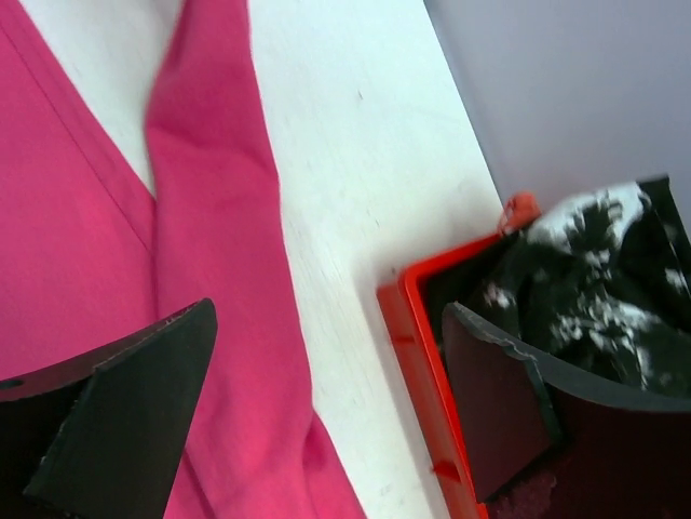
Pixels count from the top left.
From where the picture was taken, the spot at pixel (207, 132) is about 366 millimeters away.
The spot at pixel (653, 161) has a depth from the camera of 443 millimeters.
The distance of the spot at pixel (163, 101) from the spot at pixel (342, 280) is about 233 millimeters.
